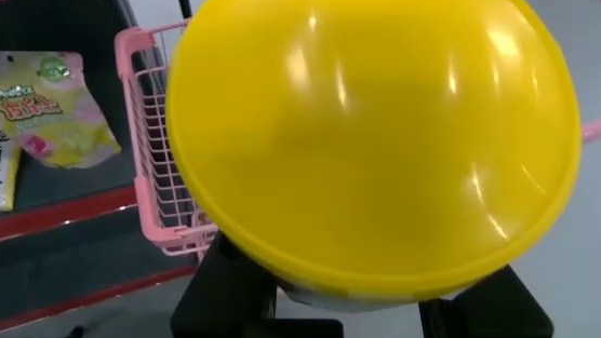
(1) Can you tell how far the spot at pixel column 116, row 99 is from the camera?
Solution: It's roughly 66.7 cm from the lens.
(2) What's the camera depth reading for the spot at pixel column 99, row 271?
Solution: The spot at pixel column 99, row 271 sits about 92.9 cm away.
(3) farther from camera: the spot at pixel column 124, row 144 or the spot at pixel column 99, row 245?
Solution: It's the spot at pixel column 99, row 245.
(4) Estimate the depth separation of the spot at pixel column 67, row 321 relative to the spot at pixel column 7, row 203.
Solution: Looks like 37.0 cm.
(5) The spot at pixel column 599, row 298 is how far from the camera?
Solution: Its depth is about 113.6 cm.
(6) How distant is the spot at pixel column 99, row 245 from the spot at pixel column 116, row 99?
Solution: Around 47.0 cm, point to point.
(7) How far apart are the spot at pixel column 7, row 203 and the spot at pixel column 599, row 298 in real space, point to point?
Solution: The distance is about 156.2 cm.
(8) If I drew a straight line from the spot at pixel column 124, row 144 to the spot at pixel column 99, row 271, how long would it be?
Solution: Approximately 45.6 cm.
